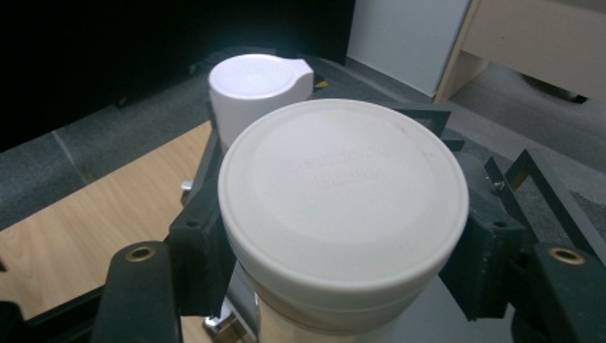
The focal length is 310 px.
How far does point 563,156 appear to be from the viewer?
1.428 metres

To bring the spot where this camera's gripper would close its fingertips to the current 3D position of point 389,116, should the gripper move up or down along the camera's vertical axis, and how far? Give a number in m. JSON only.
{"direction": "up", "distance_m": 0.023}

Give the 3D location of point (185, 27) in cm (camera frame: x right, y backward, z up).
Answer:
(-57.1, -150.4, 69.9)

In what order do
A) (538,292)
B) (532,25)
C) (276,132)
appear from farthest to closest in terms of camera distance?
(532,25) > (276,132) > (538,292)

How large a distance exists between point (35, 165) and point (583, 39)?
7.191ft

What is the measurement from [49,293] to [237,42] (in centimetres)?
164.1

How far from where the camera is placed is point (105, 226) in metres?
0.443

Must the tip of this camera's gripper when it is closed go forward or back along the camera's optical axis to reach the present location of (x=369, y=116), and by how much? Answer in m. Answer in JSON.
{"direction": "back", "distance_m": 0.021}

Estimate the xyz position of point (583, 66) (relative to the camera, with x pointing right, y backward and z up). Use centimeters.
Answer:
(101.7, -111.9, 38.1)

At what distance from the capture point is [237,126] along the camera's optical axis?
0.644 feet

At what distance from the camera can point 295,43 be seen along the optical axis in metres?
1.675

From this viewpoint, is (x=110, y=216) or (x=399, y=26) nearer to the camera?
(x=110, y=216)

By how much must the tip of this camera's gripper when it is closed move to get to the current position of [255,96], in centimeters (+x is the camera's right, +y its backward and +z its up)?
(-3.7, -7.2, 5.1)

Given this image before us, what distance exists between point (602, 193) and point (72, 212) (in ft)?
5.858

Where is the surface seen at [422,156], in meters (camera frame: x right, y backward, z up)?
(0.031, -0.081, 0.004)

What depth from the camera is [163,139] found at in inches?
57.36

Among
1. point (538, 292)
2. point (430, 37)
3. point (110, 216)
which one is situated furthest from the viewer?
point (430, 37)

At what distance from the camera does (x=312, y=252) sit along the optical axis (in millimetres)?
64

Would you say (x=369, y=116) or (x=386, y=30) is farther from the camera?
(x=386, y=30)

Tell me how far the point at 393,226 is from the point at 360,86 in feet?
5.953

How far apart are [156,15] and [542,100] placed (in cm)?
204.6

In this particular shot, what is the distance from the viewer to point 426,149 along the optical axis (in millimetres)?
83

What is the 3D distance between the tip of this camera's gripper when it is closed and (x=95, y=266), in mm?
416

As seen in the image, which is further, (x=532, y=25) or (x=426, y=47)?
(x=426, y=47)

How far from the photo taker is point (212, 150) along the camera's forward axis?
0.296 metres

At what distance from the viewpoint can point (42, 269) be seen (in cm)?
39.7

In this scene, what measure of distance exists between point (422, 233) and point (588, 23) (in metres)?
1.452
